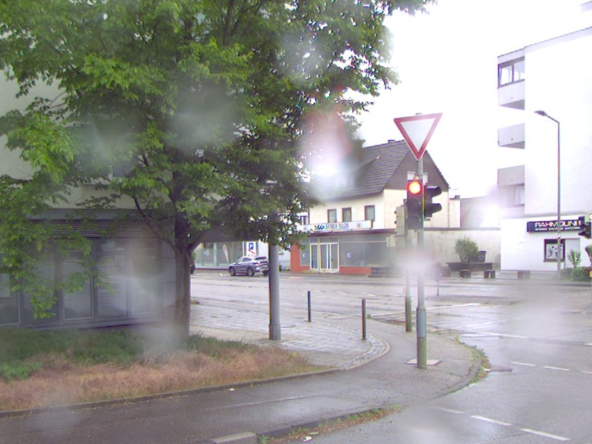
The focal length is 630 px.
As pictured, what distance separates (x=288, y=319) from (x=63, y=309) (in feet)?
24.8

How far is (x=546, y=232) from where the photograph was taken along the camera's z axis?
40931 millimetres

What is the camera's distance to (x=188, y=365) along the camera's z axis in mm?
8138

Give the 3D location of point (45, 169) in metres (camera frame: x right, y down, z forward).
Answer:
(-2.61, -0.53, 6.43)

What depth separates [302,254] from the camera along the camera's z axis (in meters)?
56.7

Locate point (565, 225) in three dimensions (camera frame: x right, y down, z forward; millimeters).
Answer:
(16073, 311, 39915)

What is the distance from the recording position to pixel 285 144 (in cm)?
958

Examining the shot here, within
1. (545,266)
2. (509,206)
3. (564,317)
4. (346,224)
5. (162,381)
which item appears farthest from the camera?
(346,224)

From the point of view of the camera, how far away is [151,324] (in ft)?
43.1

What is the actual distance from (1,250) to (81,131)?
5.45 feet

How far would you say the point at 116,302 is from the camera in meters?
13.0

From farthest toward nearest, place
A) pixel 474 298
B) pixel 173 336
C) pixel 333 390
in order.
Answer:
pixel 474 298
pixel 173 336
pixel 333 390

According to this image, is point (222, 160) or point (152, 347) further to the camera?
point (222, 160)

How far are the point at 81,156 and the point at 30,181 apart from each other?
2.39 ft

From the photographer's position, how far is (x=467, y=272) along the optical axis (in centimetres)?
3931

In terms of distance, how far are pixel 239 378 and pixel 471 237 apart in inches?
1899

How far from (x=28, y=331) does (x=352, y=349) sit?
6146mm

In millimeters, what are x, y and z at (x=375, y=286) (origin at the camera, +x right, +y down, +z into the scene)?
(4105, 3287, 33365)

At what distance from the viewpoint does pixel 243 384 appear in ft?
26.0

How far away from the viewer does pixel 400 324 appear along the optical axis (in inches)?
695

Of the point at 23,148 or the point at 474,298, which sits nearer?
the point at 23,148

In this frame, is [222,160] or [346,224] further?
[346,224]

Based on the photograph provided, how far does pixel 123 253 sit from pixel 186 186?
521 cm
